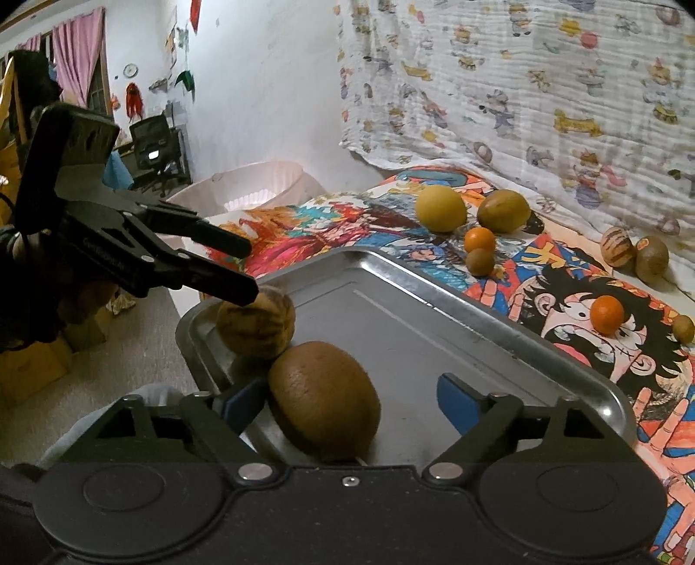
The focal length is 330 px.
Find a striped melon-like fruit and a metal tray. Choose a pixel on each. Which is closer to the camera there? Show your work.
Striped melon-like fruit: at (256, 330), depth ≈ 19.6 cm
Metal tray: at (499, 322), depth ≈ 22.9 cm
Depths: 19.6 < 22.9
Answer: striped melon-like fruit
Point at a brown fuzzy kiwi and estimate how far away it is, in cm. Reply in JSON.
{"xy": [323, 400], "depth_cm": 13.6}
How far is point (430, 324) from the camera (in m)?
0.250
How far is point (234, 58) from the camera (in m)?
1.134
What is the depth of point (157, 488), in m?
0.045
